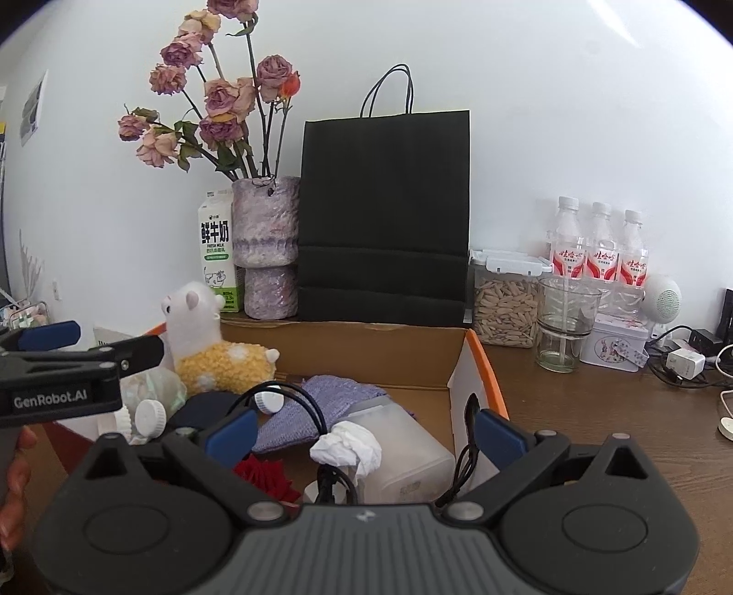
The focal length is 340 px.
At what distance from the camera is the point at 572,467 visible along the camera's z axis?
0.248 feet

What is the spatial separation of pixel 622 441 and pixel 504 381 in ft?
1.028

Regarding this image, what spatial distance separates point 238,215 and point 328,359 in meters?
0.315

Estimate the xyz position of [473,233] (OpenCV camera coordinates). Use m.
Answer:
(0.172, -0.159, 0.523)

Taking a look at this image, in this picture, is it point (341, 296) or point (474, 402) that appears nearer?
point (474, 402)

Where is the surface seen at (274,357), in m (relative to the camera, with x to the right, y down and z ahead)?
(-0.088, 0.025, 0.314)

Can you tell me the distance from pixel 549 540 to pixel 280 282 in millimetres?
552

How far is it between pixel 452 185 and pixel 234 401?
1.176 ft

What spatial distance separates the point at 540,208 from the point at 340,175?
31.9 centimetres

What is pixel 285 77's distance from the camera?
1.179 feet

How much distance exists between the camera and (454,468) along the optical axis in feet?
0.663

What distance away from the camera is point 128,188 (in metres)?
0.713

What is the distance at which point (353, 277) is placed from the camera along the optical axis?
49.2 centimetres

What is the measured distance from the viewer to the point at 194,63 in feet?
1.091

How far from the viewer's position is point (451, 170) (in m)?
0.395

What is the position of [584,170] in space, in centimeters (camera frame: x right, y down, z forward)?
(35.2, -26.0, 42.5)

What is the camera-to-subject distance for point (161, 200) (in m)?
0.688

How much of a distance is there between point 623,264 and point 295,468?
20.88 inches

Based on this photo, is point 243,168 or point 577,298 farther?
point 243,168

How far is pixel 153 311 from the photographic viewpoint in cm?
81.7

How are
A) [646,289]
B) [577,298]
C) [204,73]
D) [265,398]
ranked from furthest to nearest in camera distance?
[204,73] > [646,289] > [577,298] > [265,398]

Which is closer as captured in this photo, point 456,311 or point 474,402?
point 474,402

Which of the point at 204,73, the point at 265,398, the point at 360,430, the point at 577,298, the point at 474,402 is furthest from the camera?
the point at 204,73
